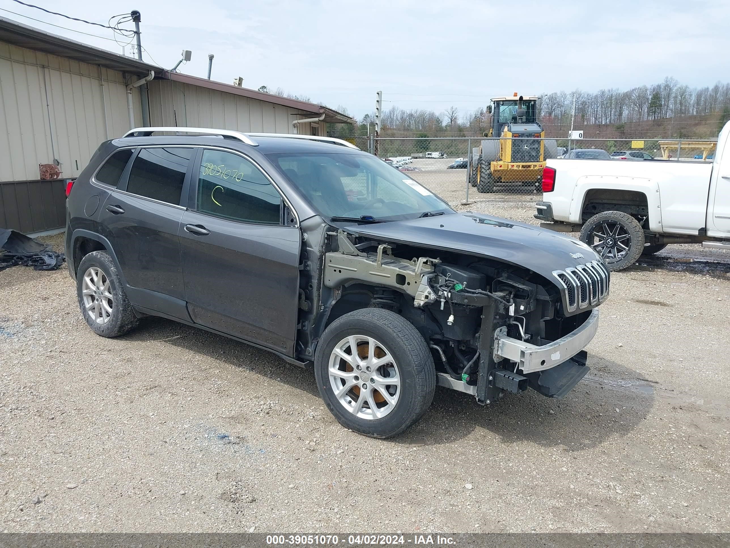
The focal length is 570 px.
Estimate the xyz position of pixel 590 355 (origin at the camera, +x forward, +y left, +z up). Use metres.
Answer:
(5.30, -2.09, -0.75)

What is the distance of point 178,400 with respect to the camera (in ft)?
13.8

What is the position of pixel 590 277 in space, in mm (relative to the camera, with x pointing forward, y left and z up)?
(3666, -1447, -21)

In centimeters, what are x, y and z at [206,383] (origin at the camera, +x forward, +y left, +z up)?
(451, 125, -86)

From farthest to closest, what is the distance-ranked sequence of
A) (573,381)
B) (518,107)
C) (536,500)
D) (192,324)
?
(518,107), (192,324), (573,381), (536,500)

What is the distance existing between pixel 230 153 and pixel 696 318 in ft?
17.8

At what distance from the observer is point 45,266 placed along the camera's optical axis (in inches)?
327

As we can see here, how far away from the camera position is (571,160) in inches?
350

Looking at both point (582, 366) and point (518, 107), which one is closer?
point (582, 366)

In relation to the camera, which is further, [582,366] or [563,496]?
[582,366]

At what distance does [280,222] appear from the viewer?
4.01 meters

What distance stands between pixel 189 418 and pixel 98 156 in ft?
9.36

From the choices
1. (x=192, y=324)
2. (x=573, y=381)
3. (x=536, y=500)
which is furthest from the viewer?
(x=192, y=324)

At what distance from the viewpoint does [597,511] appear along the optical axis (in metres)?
3.01

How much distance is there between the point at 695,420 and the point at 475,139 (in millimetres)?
14049

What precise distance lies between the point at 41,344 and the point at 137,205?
1703mm

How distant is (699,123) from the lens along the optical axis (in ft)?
139

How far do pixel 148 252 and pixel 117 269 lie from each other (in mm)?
579

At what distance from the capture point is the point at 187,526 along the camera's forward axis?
285 cm

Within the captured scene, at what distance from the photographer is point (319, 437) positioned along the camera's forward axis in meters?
3.71

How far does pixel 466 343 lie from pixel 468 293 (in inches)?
17.9

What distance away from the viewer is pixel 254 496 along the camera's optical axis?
3100 mm

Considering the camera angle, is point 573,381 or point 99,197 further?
point 99,197
